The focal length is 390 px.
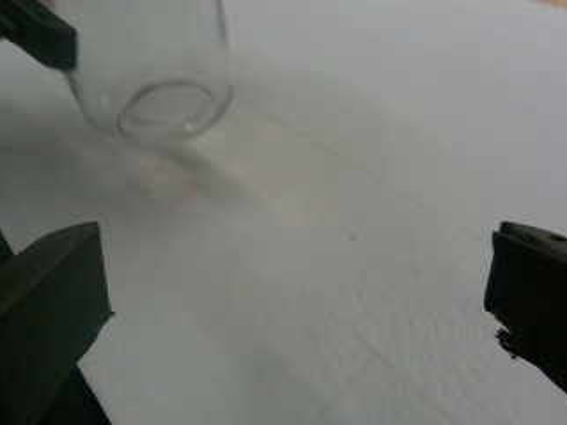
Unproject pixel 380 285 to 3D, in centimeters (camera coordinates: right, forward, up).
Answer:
(5.2, 21.1, -4.0)

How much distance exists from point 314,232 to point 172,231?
88mm

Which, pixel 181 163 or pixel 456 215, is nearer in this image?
pixel 456 215

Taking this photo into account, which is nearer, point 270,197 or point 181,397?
point 181,397

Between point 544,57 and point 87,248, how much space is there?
40.1 cm

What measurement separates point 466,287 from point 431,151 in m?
0.106

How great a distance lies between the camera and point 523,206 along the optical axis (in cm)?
24.2

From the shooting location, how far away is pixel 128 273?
0.726 feet

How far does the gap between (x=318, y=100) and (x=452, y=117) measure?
0.341ft

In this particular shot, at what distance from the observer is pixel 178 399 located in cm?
17.8

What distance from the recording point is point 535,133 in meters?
0.282

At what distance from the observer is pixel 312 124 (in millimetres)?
300

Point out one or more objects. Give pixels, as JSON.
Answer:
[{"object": "clear glass jar", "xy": [151, 62]}]

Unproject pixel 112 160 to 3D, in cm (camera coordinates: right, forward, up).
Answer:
(-13.0, 28.5, 4.0)

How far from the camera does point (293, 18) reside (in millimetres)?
419

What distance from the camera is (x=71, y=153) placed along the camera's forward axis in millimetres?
293

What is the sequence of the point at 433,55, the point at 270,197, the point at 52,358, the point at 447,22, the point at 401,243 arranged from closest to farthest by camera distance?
the point at 52,358, the point at 401,243, the point at 270,197, the point at 433,55, the point at 447,22

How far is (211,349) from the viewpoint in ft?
0.629
